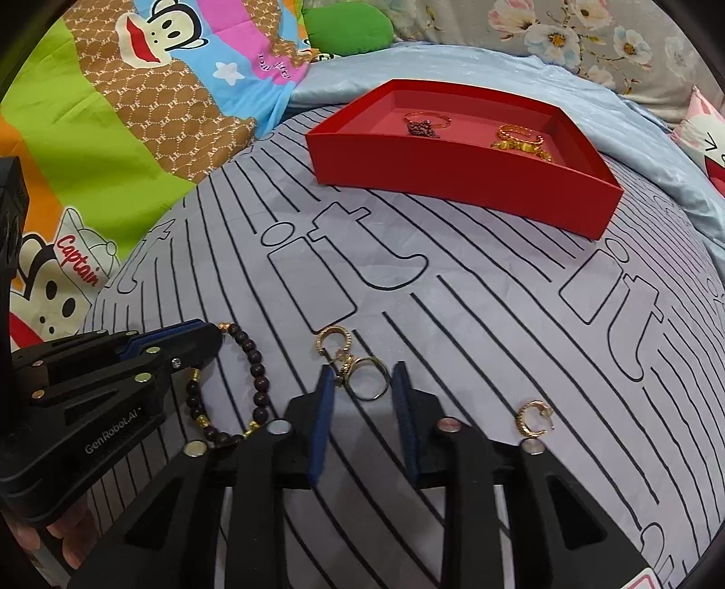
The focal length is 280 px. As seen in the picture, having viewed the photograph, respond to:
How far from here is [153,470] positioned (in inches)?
4.05

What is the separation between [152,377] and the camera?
0.076 meters

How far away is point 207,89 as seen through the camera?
11.55 inches

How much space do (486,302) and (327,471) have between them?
0.377ft

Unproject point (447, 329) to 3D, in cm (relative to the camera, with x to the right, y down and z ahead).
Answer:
(4.1, 1.2, 13.5)

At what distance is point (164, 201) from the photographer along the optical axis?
0.268m

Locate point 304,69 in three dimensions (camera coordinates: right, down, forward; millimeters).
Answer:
(-125, -493, 422)

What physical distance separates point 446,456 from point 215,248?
0.207m

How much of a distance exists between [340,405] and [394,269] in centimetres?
8.2

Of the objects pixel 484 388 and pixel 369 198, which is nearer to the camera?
pixel 484 388

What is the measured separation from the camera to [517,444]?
0.326 feet

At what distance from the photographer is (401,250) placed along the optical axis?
16.8 centimetres

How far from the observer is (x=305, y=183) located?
23.0cm

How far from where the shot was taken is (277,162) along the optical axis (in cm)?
26.4

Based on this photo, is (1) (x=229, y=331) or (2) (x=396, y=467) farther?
(1) (x=229, y=331)

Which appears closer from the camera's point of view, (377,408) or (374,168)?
(377,408)

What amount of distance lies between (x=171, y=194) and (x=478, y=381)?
379mm

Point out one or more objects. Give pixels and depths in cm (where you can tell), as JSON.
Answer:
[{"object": "red cardboard tray", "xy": [462, 181], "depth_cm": 17.3}, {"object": "linked gold rings", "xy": [358, 372]}]
